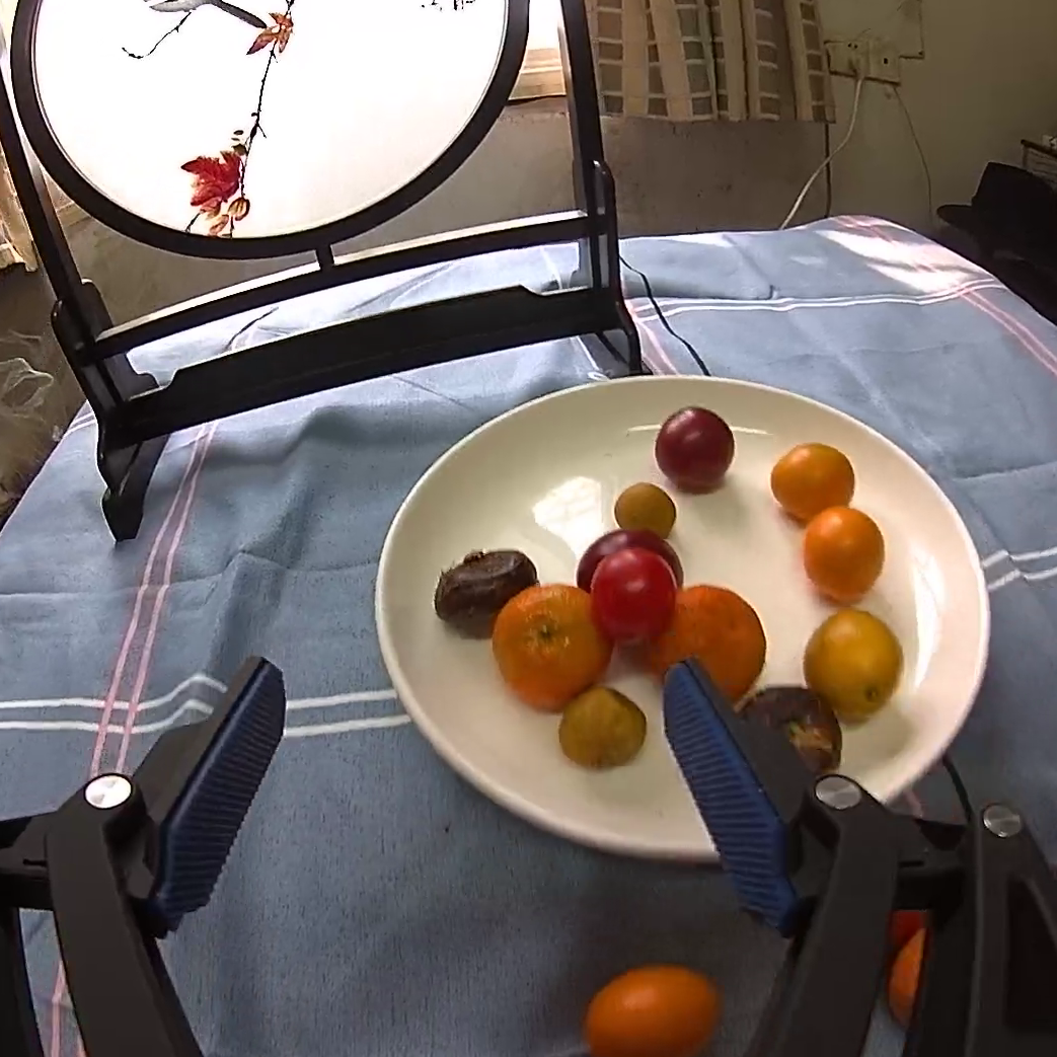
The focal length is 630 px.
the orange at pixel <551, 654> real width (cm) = 3.5
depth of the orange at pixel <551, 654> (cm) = 20.1
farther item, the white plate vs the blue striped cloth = white plate
